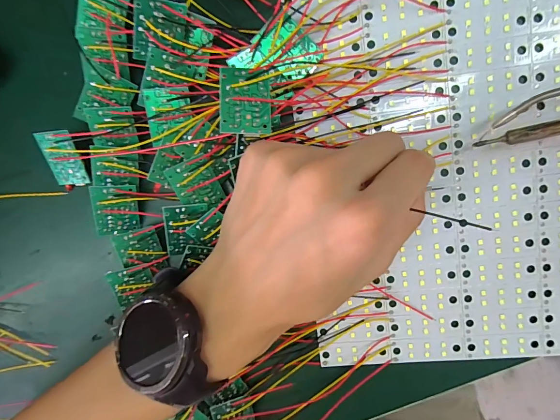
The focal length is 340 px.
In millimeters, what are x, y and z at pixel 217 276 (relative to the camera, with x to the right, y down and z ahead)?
(-32, 34, 171)

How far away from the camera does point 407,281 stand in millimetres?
212

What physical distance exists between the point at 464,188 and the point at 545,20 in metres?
0.10

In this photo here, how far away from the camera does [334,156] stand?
135 millimetres

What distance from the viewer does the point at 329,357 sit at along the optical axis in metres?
0.22

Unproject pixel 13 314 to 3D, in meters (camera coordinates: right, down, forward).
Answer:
(-0.196, 0.077, 0.247)

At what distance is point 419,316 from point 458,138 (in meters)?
0.11

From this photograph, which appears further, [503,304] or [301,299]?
[503,304]

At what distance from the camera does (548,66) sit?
0.624 ft

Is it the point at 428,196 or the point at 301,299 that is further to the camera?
the point at 428,196

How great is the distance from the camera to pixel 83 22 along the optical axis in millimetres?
202

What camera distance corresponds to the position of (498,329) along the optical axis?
0.684 ft

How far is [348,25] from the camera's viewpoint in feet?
0.65

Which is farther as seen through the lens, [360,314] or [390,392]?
[390,392]

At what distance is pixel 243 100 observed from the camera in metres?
0.17

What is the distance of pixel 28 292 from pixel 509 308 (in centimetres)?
32.5

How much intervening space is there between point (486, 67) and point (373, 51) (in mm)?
65

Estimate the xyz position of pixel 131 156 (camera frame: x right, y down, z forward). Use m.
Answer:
(-0.093, -0.034, 0.211)

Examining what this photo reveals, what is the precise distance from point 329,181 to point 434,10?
0.14 meters

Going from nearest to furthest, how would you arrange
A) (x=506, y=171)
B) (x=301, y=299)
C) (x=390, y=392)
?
(x=301, y=299) < (x=506, y=171) < (x=390, y=392)

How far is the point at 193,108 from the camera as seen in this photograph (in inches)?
8.14

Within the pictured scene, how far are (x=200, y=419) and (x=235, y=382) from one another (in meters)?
0.03

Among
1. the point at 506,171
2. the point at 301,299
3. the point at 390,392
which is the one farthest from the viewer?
the point at 390,392
